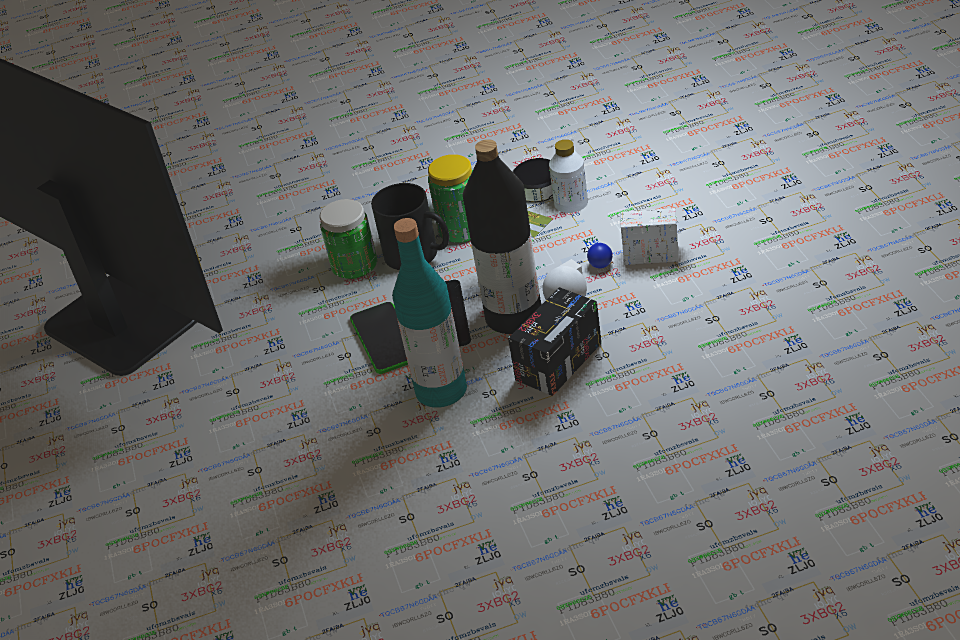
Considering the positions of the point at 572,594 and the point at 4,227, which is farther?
the point at 4,227

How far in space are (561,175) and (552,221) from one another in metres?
0.081

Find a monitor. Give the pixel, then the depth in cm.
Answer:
(100, 220), 205.2 cm

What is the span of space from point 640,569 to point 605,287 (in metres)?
0.545

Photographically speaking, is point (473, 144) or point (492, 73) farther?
point (492, 73)

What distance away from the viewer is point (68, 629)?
5.908 ft

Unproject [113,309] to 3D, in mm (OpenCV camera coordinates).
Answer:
(-571, -16, 2193)

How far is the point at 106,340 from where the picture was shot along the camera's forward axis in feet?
7.258

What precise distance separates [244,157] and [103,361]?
1.821 feet

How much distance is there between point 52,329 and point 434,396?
67.7cm

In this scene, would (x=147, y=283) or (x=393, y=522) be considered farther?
(x=147, y=283)

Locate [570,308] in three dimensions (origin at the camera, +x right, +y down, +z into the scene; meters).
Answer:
(0.129, -0.016, 2.003)

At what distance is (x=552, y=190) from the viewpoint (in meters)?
2.307

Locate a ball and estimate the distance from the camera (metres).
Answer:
(599,255), 2.164 metres

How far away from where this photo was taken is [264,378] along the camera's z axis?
210.8 centimetres

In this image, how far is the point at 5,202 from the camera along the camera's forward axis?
2262 mm

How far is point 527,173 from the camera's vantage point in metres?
2.348

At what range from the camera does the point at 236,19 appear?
2.971 meters

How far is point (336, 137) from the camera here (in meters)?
2.576
